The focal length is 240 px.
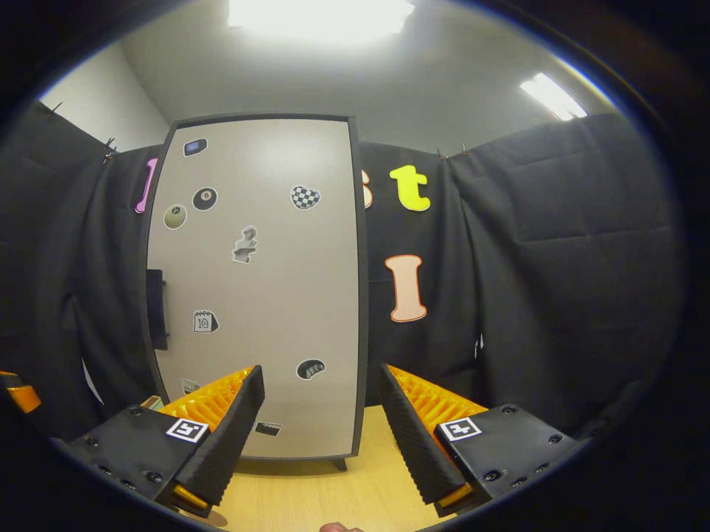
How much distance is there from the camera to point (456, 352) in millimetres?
854

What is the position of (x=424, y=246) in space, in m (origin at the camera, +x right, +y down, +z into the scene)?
(0.328, -0.104, 1.080)

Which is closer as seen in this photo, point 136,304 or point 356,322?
point 356,322

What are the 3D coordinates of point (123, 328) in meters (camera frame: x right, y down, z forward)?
(-0.944, 0.295, 0.588)

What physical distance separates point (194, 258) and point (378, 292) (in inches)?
32.19

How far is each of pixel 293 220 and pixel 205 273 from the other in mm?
165

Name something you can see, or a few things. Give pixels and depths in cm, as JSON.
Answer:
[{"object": "calendar sticker", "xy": [205, 321], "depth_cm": 30.0}, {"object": "cabinet door", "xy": [281, 295], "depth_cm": 33.9}, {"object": "dark handle", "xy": [156, 308], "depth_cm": 25.9}]

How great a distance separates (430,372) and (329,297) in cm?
82.3

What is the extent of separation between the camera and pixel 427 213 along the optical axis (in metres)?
1.124

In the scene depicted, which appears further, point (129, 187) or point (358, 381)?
point (129, 187)

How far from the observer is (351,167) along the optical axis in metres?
0.377

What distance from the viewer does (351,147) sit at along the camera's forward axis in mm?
381

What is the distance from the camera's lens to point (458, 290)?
36.41 inches

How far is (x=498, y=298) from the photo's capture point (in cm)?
77.6

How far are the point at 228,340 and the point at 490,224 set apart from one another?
98.4cm

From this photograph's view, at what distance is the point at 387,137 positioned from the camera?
1.428 meters

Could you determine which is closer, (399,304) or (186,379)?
(186,379)

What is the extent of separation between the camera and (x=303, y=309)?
34.6 cm
